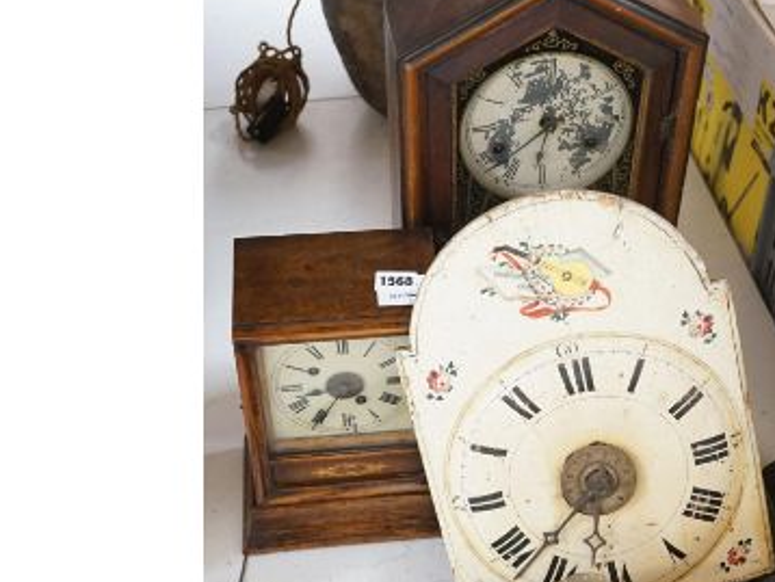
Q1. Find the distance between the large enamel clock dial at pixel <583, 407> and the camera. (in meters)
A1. 1.71 m.

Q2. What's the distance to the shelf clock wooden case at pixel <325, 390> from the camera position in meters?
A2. 1.76 m.

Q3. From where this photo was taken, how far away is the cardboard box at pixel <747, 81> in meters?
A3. 2.09 m.

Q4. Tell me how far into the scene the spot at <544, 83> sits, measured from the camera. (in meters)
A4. 1.76 m.

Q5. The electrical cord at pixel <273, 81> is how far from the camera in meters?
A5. 2.26 m.

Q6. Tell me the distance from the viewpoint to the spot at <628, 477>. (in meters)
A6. 1.72 m.

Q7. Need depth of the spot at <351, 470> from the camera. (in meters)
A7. 1.81 m.

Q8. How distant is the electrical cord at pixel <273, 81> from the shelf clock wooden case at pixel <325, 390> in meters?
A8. 0.59 m.

